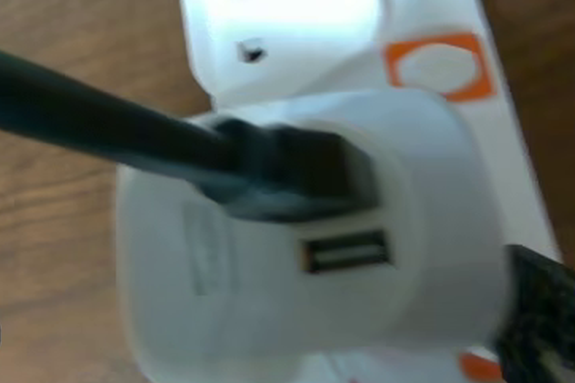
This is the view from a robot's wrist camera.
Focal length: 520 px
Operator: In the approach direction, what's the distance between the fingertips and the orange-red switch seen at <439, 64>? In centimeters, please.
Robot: The orange-red switch seen at <439, 64> is 3.6 cm ahead.
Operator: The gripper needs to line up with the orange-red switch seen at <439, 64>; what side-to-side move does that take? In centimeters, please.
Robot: It's 4.9 cm to the right.
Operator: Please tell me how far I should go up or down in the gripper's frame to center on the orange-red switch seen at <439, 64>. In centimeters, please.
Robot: The up/down move of the end effector in its own frame that lines it up with the orange-red switch seen at <439, 64> is 3.6 cm up.
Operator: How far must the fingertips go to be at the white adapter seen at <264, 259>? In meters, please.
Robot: The gap is 0.020 m.
